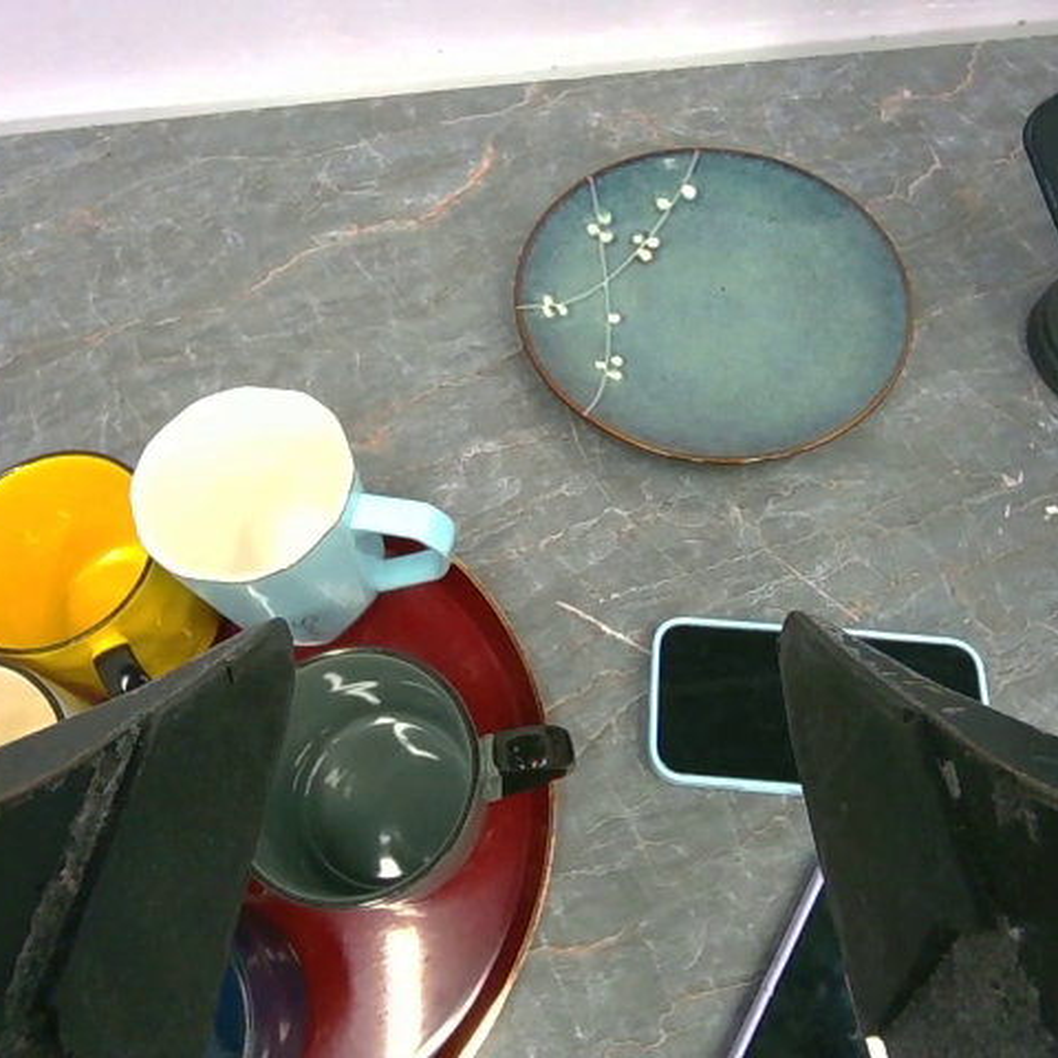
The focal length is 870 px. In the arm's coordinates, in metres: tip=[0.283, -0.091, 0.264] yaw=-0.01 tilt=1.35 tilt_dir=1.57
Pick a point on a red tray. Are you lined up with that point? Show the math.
Red tray: pixel (413, 979)
Spot straight below the gripper: (551, 833)
Error right in the picture ≈ -0.056 m
Error up in the picture ≈ -0.054 m
Picture right, in the arm's axes = (cos(yaw), sin(yaw)) = (cos(-0.01), sin(-0.01)) = (1.000, -0.010)
Picture up, in the arm's axes = (-sin(yaw), cos(yaw)) = (0.010, 1.000)
Move = error right × picture right + error up × picture up = -0.056 × (1.000, -0.010) + (-0.054) × (0.010, 1.000) = (-0.057, -0.053) m
Goal = tip + move = (0.283, -0.091) + (-0.057, -0.053) = (0.226, -0.144) m
Length of the move = √((-0.057)² + (-0.053)²) = 0.078 m
Lined up (within 0.02 m)? 0.078 ≥ 0.02, so no
